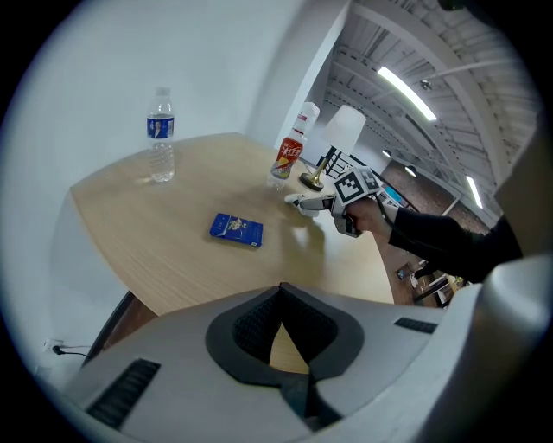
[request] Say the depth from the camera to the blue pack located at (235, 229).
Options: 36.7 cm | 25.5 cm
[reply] 25.5 cm
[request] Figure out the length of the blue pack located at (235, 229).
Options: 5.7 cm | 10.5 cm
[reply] 10.5 cm
